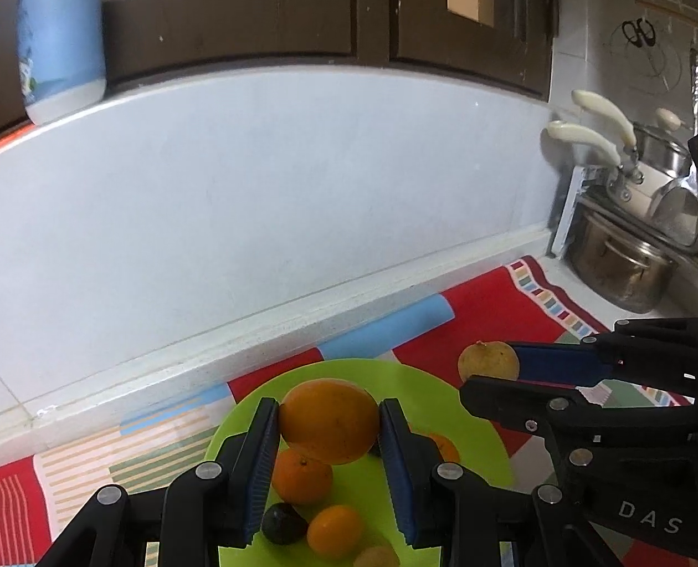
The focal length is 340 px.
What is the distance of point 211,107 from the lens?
0.176 m

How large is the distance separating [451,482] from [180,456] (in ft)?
0.744

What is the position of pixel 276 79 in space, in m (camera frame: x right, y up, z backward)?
(-0.044, 0.134, -0.189)

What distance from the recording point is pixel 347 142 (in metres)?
0.242

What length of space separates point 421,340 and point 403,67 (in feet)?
0.926

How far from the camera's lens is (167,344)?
0.780ft

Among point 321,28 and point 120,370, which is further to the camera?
point 321,28

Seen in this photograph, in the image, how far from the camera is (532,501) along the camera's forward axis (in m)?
0.060

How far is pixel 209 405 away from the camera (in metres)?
0.247

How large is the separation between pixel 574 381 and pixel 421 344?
0.210 metres

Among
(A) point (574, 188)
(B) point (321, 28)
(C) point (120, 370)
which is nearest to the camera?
(C) point (120, 370)

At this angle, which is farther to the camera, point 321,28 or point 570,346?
point 321,28

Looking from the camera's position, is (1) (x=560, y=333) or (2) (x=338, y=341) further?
(1) (x=560, y=333)

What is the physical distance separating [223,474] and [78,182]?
0.613 ft

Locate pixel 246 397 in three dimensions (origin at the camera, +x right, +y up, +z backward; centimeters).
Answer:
(-8.1, -8.9, -24.9)

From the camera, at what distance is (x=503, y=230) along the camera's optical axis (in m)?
0.429

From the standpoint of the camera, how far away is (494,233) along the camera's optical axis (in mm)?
421

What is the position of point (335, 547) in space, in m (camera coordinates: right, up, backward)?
(-0.006, -0.149, -0.151)

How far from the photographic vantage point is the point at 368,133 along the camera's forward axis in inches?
9.75

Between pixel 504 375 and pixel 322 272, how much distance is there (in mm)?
193

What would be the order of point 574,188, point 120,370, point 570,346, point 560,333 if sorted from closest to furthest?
point 570,346, point 120,370, point 560,333, point 574,188

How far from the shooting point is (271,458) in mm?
93

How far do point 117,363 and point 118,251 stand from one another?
0.314ft
